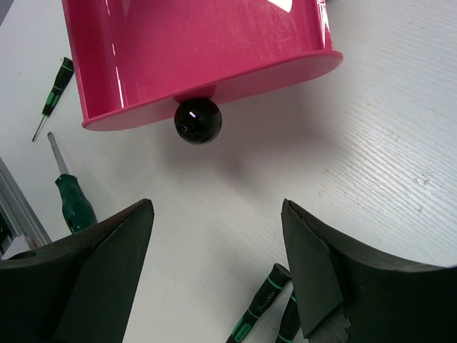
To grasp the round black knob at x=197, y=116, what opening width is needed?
1.1 inches
